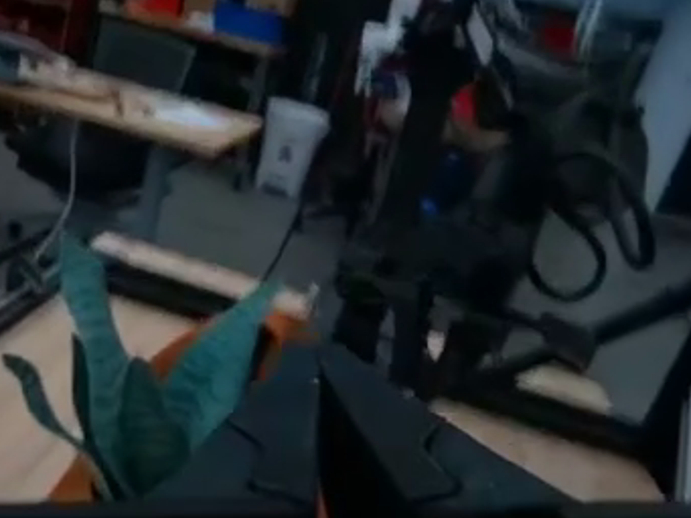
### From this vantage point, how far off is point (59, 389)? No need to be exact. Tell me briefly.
About 23 inches.

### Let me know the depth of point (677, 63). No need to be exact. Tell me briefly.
180 inches or so.

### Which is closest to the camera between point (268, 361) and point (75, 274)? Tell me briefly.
Pretty sure it's point (75, 274).

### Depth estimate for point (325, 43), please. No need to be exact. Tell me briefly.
It's roughly 154 inches from the lens.

